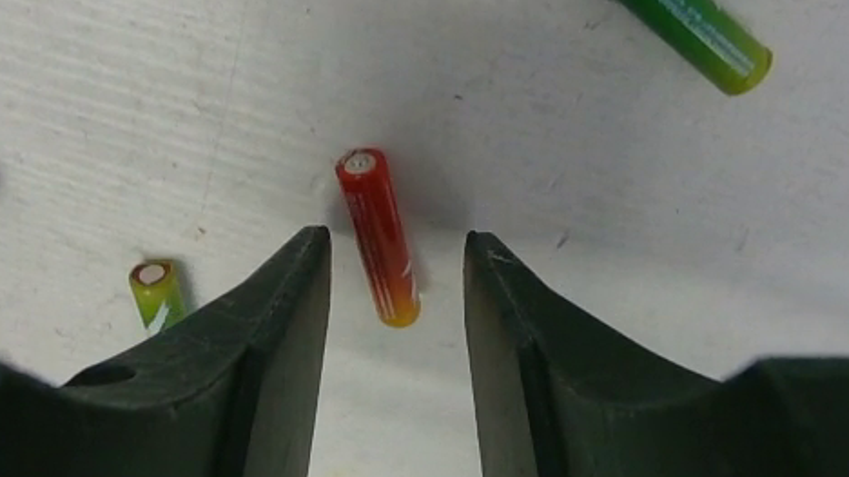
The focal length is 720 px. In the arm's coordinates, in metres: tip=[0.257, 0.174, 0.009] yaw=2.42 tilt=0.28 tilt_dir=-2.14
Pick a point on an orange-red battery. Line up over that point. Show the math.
Orange-red battery: pixel (378, 236)
Where the gripper would land: (394, 238)
Gap right in the picture ≈ -0.003 m
Gap up in the picture ≈ 0.001 m
Picture right, in the arm's axes = (cos(yaw), sin(yaw)) = (cos(2.42), sin(2.42)) = (-0.751, 0.661)
Picture up, in the arm's axes = (-sin(yaw), cos(yaw)) = (-0.661, -0.751)
Move = gap right · picture right + gap up · picture up = -0.003 · (-0.751, 0.661) + 0.001 · (-0.661, -0.751) = (0.002, -0.003) m
New position = tip + move = (0.257, 0.174) + (0.002, -0.003) = (0.259, 0.171) m
Length of the move = √(0.002² + (-0.003)²) = 0.004 m
Lined up to begin with (within 0.02 m)? 0.004 < 0.02, so yes
